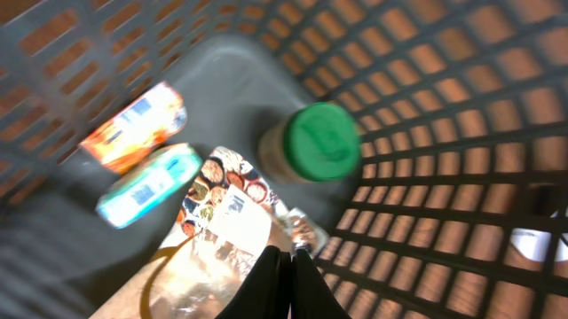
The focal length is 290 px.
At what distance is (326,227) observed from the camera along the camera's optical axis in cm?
31.8

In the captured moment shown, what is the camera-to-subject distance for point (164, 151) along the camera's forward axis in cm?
22.4

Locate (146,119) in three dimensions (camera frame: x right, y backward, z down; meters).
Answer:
(-0.103, -0.214, -0.031)

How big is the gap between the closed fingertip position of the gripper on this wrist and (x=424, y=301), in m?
0.146

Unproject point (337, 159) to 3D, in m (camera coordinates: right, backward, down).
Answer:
(0.044, -0.242, -0.001)

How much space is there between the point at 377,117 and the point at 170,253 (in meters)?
0.230

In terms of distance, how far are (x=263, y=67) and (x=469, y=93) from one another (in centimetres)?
19.8

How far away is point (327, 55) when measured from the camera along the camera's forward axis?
0.892 ft

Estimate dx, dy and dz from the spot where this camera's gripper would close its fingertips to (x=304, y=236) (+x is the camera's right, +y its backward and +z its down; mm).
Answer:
(21, -197, 43)

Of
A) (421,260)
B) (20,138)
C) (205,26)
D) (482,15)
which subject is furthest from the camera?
(205,26)

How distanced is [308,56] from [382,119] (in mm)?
98

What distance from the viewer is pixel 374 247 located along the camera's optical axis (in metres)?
0.255

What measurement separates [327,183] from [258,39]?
6.85 inches

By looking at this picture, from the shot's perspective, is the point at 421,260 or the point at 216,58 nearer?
the point at 421,260

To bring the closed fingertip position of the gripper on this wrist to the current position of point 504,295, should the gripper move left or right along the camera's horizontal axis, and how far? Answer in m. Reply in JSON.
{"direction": "right", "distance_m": 0.124}

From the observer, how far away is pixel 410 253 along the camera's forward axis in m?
0.224

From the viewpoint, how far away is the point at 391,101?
0.888 ft

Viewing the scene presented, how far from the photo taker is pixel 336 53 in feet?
0.869

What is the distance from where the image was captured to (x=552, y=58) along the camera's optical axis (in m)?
0.176

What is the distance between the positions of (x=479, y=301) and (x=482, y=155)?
11.3cm

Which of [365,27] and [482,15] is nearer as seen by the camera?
[482,15]

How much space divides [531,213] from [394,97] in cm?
13.7

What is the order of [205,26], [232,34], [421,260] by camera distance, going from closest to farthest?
[421,260] → [205,26] → [232,34]

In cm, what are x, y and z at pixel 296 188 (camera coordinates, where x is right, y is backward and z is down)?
(1.3, -31.5, 3.0)

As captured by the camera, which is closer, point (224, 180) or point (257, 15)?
point (224, 180)

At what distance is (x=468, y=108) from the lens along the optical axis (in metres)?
0.229

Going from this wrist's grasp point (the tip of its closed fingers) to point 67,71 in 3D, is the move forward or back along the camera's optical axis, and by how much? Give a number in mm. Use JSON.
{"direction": "forward", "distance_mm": 54}
